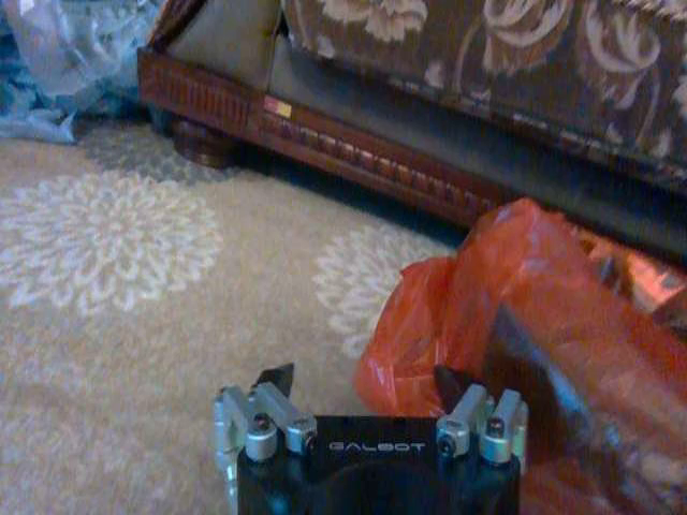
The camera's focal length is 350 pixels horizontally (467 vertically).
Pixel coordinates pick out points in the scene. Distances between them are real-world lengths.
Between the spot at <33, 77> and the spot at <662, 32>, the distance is 1.11 meters.
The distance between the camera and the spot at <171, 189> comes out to 0.69 meters.
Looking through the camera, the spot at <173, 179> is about 0.72 meters away.
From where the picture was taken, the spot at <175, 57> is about 0.71 meters away.
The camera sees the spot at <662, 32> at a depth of 0.56 meters.
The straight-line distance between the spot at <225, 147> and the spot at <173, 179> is 0.13 meters.
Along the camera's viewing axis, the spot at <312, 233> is 0.73 meters out.
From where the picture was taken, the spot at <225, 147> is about 0.80 meters away.
